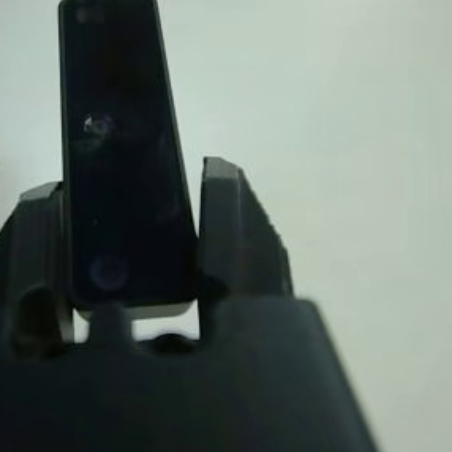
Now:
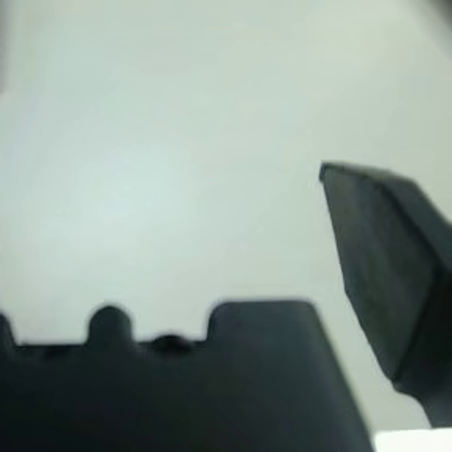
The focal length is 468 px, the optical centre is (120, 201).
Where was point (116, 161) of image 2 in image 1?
hidden
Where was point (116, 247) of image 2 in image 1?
hidden
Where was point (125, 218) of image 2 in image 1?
hidden
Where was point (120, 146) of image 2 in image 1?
hidden
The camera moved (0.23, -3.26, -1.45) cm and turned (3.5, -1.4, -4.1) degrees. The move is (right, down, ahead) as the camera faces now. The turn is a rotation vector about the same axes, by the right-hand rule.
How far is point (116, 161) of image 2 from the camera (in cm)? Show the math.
Same point in image 1: hidden, so can't triangulate
Depth ≈ 28.2 cm
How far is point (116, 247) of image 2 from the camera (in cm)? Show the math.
Same point in image 1: hidden, so can't triangulate
Depth ≈ 25.4 cm
